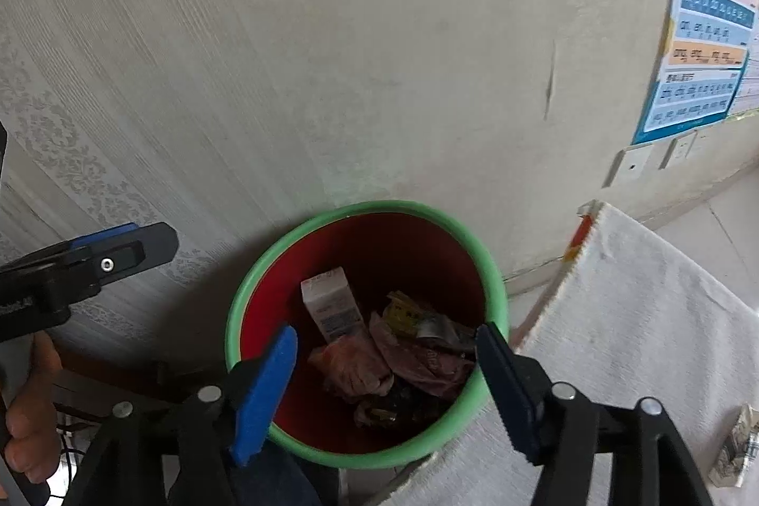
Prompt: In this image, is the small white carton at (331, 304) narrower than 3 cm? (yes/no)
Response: no

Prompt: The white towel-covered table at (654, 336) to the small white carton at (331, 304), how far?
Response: The estimated distance from the small white carton at (331, 304) to the white towel-covered table at (654, 336) is 328 mm.

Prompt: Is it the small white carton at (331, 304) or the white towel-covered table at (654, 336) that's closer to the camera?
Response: Of the small white carton at (331, 304) and the white towel-covered table at (654, 336), nearest the camera position is the white towel-covered table.

